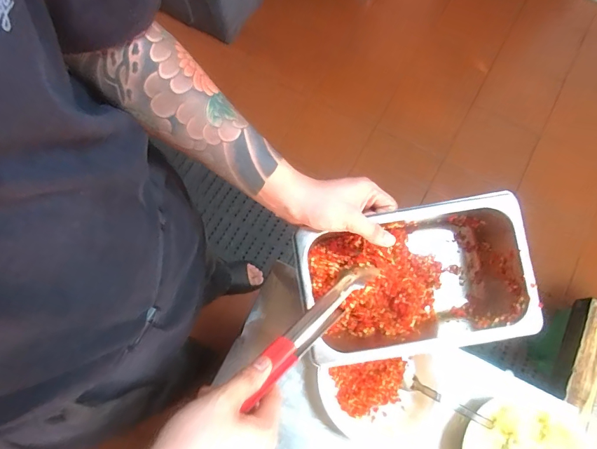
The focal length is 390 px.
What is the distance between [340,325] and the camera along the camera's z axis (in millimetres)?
520

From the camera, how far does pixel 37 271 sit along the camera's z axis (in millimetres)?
257

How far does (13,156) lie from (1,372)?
139 millimetres

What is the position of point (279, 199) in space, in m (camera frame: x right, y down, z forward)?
(-0.021, -0.027, 0.427)

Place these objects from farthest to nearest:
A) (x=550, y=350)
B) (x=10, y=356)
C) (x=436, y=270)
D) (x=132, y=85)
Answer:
(x=550, y=350)
(x=436, y=270)
(x=132, y=85)
(x=10, y=356)

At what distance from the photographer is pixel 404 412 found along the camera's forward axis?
0.57 metres

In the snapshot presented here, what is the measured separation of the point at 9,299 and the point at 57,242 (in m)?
0.05

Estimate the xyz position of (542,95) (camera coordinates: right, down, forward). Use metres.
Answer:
(1.005, -0.532, 1.599)

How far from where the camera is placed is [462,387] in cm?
58.5

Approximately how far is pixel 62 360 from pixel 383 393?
16.42 inches

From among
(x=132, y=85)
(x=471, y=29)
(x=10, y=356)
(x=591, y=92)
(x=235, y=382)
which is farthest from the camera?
(x=471, y=29)

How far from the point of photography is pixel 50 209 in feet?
0.86

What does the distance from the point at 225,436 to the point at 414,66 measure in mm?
1982

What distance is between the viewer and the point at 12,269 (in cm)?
24.0

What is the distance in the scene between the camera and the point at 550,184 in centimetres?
160.2

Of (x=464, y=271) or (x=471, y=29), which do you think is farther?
(x=471, y=29)

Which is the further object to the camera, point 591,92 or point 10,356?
point 591,92

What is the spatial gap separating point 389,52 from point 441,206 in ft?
5.77

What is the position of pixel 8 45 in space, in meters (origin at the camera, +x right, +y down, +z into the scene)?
(-0.149, -0.092, 0.200)

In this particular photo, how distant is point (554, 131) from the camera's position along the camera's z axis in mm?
1662

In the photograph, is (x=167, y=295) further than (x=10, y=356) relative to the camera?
Yes

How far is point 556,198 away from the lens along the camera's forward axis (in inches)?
62.09

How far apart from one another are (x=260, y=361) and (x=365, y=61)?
1956 mm
